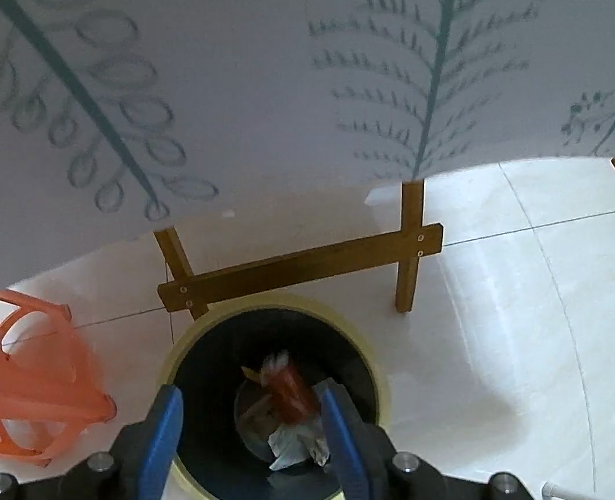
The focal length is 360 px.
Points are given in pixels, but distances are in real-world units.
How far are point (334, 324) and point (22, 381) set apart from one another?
43.7 cm

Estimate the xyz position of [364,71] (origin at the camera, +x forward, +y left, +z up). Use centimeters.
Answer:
(7.2, -1.4, 4.0)

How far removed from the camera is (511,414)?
52.1cm

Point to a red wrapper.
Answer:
(291, 395)

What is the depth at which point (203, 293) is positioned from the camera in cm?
47.8

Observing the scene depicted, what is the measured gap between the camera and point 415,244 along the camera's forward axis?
19.78 inches

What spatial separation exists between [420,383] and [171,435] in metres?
0.55

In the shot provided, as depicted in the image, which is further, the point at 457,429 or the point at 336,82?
the point at 457,429

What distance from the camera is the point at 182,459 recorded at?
30.8cm

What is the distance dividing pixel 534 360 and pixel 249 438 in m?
0.55

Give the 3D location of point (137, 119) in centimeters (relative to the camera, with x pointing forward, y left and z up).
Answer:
(6.8, 3.6, 3.0)

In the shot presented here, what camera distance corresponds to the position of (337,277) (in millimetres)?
639

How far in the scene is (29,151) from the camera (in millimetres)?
62

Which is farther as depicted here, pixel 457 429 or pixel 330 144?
pixel 457 429

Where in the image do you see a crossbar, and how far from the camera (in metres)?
[297,267], 0.480 metres

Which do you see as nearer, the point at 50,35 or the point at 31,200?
the point at 50,35

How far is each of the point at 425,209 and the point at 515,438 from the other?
1.564ft

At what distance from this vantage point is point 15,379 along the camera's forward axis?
13.50 inches

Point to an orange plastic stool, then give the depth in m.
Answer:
(17, 395), 0.336 m

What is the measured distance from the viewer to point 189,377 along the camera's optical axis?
0.38m
